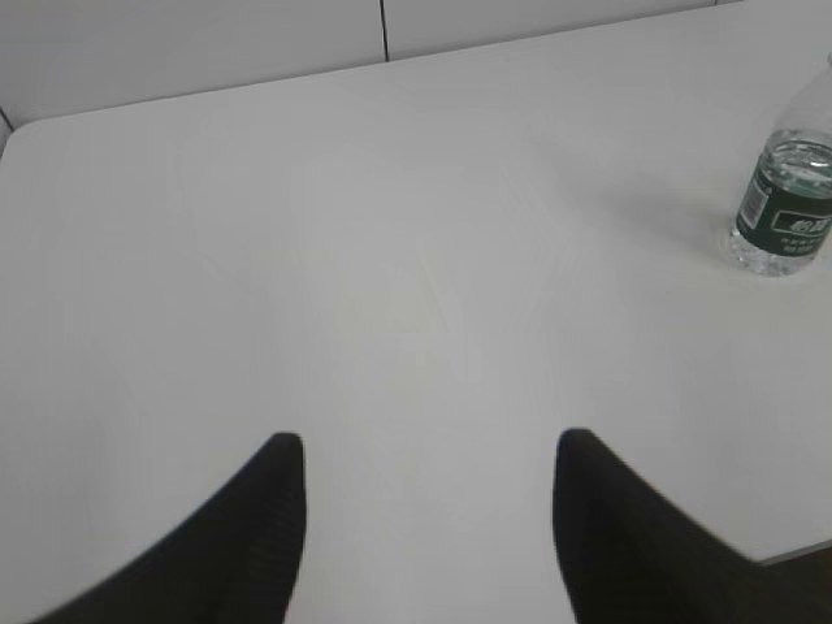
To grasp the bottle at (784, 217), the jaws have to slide right.
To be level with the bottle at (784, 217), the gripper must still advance 30.1 centimeters.
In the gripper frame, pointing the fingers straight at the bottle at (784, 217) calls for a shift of 22.9 centimeters right and 2.8 centimeters down.
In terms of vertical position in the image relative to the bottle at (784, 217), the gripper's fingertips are further down.
